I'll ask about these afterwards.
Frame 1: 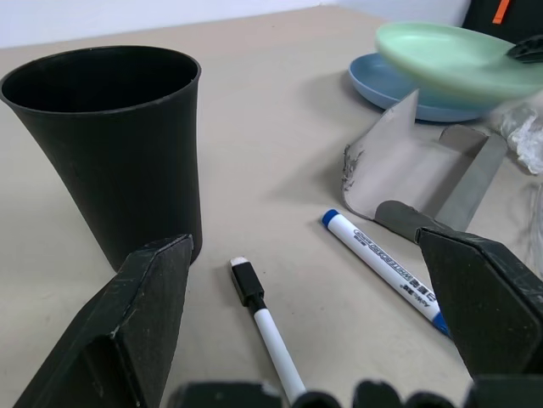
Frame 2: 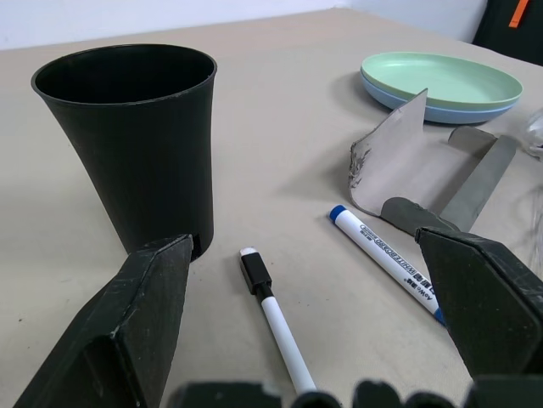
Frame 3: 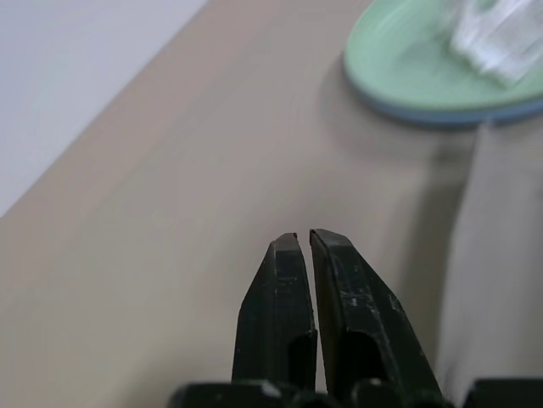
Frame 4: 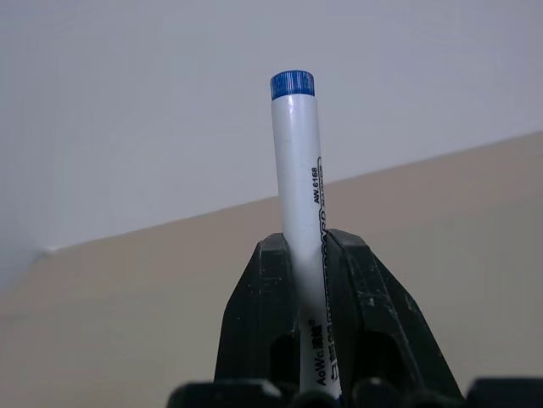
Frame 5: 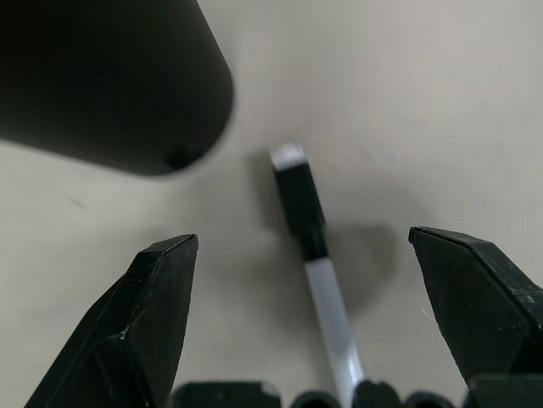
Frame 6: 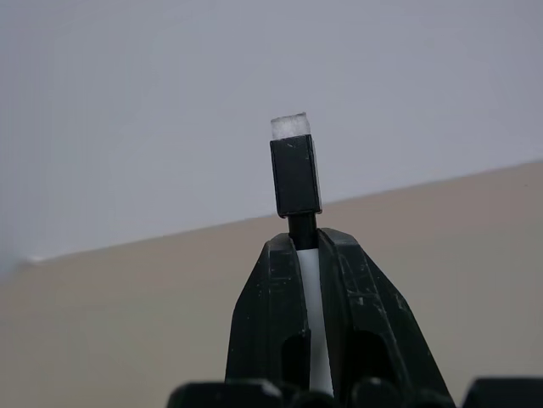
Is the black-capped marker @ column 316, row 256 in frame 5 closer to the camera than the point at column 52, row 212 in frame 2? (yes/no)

yes

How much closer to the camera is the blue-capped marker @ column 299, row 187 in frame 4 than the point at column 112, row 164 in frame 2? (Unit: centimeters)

4.6 centimeters

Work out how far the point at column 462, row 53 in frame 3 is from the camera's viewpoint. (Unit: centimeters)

22.4 centimeters

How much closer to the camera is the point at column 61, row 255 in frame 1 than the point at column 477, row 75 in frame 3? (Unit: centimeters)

3.1 centimeters

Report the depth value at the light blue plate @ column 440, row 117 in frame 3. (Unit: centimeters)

20.4 centimeters

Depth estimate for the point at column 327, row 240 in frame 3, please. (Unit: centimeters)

8.5 centimeters

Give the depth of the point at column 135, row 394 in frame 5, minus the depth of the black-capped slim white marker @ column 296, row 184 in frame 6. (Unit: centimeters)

-3.3 centimeters

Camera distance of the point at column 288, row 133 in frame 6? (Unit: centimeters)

9.8 centimeters

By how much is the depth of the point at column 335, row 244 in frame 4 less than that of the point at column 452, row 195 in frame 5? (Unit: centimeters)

2.9 centimeters

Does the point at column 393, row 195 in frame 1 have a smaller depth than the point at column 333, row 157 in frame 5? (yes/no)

no

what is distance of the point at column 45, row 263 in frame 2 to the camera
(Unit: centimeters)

18.6 centimeters

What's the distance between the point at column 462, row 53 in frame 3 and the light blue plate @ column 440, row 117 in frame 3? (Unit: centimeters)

6.0 centimeters

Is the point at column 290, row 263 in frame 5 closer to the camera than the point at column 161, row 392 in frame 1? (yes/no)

no

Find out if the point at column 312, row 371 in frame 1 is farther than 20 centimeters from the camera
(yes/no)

no

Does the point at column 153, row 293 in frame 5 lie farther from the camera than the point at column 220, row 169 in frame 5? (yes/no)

no

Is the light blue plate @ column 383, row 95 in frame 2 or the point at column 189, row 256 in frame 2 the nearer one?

the point at column 189, row 256 in frame 2

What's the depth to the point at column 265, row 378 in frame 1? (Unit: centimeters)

14.6 centimeters

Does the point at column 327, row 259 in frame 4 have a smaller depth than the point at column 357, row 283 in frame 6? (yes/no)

no

